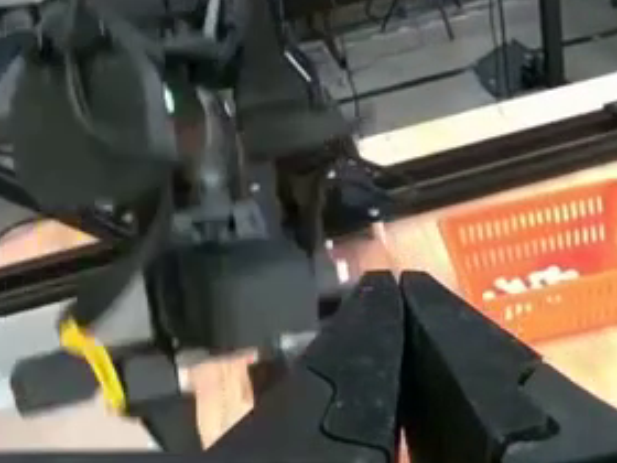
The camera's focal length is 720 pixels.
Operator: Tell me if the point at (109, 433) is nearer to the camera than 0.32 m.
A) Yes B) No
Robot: B
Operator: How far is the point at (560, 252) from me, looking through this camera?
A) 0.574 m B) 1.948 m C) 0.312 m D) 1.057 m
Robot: A
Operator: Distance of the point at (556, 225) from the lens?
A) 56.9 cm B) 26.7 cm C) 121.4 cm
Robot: A
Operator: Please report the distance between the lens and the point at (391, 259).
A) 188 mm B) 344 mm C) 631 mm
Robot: C
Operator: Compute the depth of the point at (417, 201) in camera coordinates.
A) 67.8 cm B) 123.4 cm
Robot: A
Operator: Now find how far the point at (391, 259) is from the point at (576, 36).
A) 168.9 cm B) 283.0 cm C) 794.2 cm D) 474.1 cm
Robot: B
